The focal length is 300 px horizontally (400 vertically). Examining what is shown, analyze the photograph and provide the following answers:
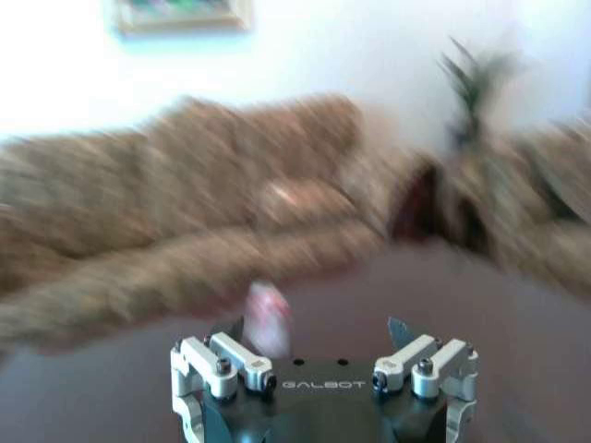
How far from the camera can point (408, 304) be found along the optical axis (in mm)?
626

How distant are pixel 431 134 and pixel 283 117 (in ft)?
4.08

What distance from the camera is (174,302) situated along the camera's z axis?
1124mm

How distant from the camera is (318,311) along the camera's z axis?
2.152 ft

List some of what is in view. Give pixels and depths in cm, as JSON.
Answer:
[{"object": "bottle", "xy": [268, 318], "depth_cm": 51.7}]

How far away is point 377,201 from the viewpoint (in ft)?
4.51

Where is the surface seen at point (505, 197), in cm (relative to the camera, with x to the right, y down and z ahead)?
(77.6, -8.3, 110.3)

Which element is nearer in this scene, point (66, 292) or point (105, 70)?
point (66, 292)

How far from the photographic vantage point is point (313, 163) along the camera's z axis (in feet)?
5.87

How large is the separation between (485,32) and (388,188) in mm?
1753

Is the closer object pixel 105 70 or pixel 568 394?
pixel 568 394

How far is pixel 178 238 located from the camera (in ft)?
5.26

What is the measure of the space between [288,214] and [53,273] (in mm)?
1081

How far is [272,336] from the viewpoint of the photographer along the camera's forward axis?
518 mm

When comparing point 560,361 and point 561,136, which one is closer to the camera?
point 560,361

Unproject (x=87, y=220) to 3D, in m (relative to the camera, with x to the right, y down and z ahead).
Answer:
(-1.087, -0.030, 1.553)

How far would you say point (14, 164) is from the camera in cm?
149.8

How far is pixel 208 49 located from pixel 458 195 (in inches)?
62.78
